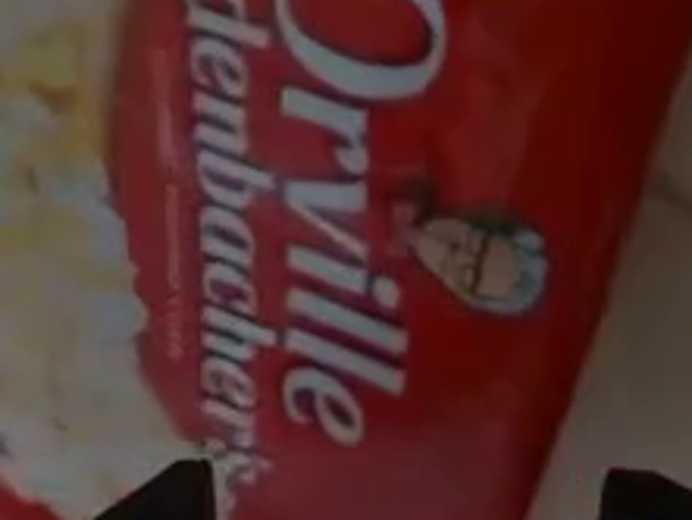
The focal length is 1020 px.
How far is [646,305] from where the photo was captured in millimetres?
114

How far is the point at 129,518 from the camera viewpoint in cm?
8.6

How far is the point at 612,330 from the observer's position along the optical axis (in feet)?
0.38

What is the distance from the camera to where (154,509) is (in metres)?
0.09

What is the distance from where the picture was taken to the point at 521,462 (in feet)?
0.39
